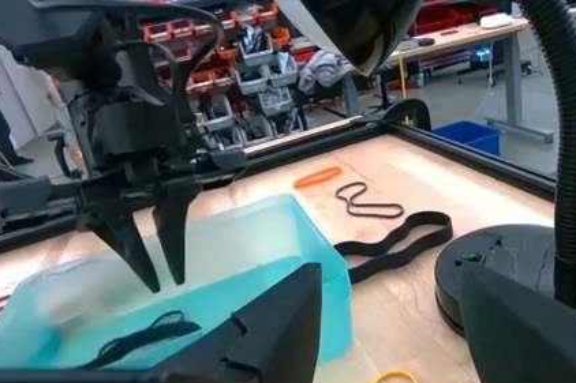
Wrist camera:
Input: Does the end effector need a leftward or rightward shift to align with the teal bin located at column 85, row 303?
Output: left
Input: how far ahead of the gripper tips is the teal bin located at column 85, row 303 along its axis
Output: 25.7 centimetres
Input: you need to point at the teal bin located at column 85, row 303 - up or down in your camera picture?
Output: down
